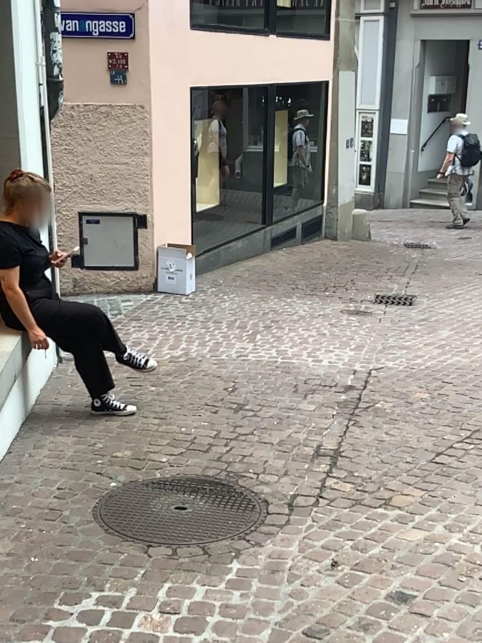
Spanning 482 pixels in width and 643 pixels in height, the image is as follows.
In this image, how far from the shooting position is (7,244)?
16.1 ft

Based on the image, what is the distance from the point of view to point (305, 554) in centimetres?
347

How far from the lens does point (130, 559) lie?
11.3 ft

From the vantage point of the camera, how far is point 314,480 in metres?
4.21

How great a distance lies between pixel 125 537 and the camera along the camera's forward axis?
362 centimetres

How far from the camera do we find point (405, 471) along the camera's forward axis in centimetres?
426

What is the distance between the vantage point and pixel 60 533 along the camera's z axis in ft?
12.0
